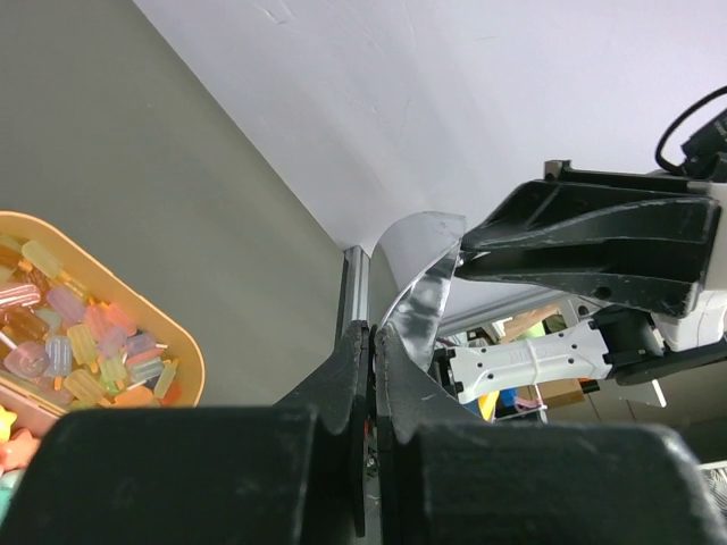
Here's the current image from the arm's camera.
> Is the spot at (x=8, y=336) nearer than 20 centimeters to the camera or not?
no
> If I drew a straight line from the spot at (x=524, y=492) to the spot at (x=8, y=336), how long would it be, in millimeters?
331 millimeters
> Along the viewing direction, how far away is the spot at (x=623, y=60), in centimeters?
61 centimeters
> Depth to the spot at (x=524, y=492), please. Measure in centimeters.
3 centimeters
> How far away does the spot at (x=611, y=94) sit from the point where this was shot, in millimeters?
638 millimeters
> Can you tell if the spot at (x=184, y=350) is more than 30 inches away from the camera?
no
